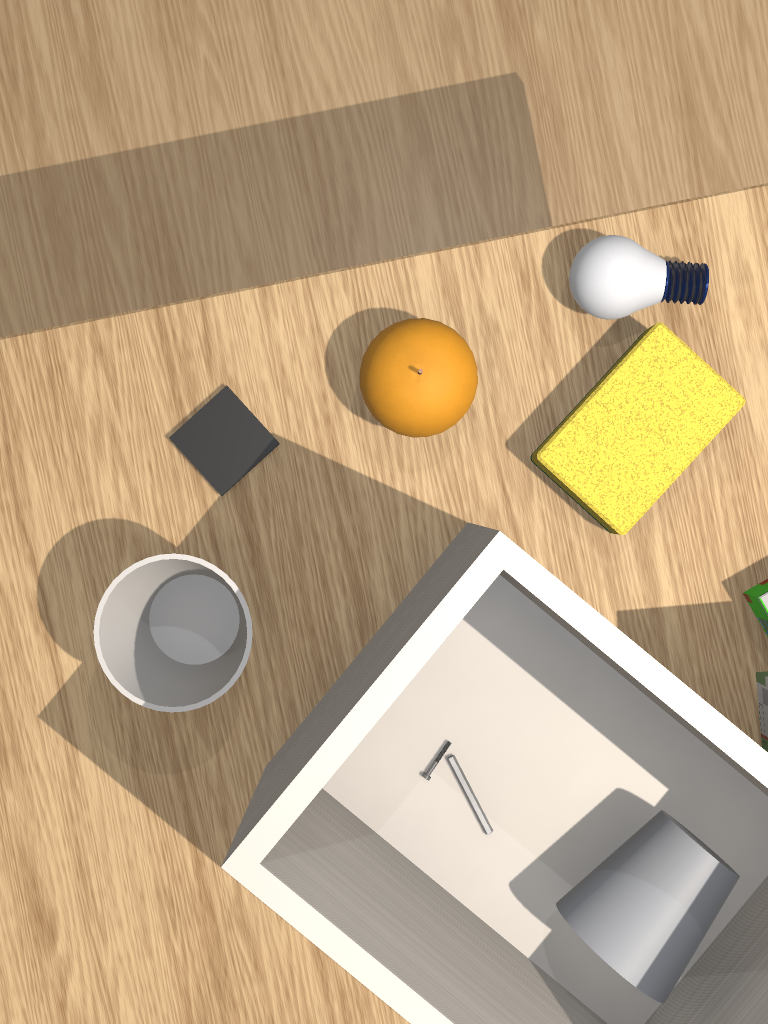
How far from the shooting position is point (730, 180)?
1.687 meters

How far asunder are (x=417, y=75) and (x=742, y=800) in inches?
46.74

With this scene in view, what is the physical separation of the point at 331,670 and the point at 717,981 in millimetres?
297

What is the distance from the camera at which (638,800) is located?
2.610 ft

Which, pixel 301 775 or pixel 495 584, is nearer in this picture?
pixel 301 775

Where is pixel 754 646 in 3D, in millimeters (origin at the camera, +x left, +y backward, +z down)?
(-234, -798, 85)

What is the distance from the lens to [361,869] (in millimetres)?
695

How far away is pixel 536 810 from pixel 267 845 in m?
0.266

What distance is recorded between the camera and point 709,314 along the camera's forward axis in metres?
0.796

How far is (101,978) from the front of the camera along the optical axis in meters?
0.800

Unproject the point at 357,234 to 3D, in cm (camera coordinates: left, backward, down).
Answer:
(3.5, -168.8, -37.1)

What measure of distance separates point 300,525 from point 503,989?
298 mm

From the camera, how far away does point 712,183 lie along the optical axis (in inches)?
66.44

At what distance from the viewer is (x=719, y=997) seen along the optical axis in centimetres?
74.0

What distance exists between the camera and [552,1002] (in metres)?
0.743

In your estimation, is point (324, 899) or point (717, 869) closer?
point (324, 899)

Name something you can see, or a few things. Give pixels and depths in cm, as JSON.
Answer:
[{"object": "cup", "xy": [173, 633], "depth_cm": 79.4}]

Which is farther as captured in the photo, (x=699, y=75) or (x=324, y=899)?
(x=699, y=75)
